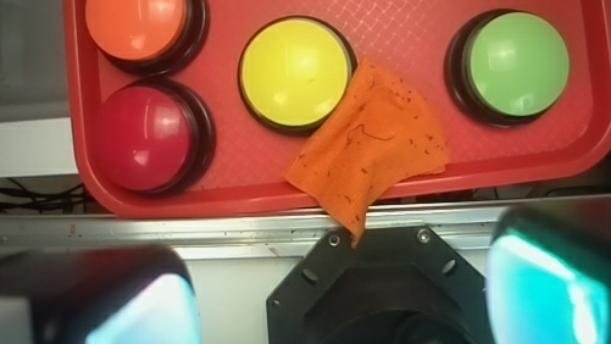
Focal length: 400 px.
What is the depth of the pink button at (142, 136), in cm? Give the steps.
Real size: about 7.0 cm
Opposite edges: (132, 189), (152, 88)
Apparent size = sqrt((152 - 132)^2 + (189 - 88)^2) = 103 px
Depth = focal length * real size / apparent size = 400 * 7.0 / 103 = 27.2 cm
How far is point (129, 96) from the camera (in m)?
0.27
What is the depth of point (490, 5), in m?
0.30
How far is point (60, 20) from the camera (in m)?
0.30
